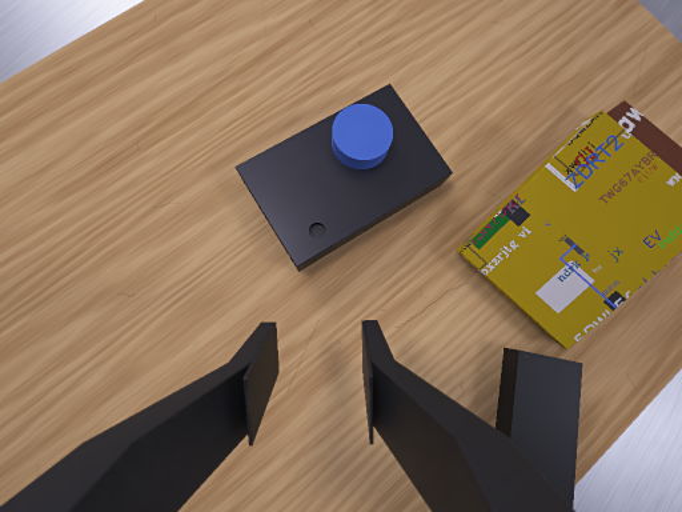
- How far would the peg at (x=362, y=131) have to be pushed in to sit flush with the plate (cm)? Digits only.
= 1.1
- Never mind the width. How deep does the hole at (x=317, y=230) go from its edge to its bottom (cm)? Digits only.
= 0.4
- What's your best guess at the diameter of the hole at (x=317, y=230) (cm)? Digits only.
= 0.9
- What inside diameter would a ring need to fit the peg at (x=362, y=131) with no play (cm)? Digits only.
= 3.2
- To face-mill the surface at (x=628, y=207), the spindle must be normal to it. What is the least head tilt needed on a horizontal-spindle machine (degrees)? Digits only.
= 70
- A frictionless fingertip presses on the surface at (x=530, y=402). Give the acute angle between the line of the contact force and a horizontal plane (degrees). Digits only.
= 90
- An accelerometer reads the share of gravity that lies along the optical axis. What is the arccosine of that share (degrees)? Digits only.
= 11
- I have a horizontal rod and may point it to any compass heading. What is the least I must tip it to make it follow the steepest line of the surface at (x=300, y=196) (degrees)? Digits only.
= 0
